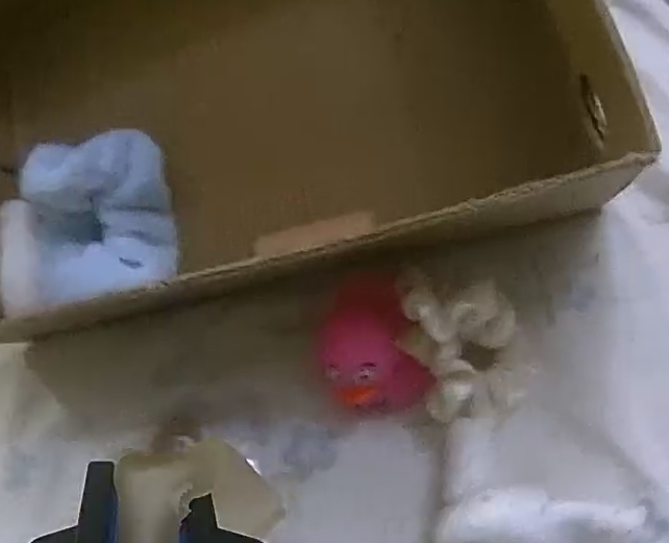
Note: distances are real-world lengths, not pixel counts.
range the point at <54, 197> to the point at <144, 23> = 112 millimeters
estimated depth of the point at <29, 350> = 291 millimeters
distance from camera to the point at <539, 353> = 223 millimeters
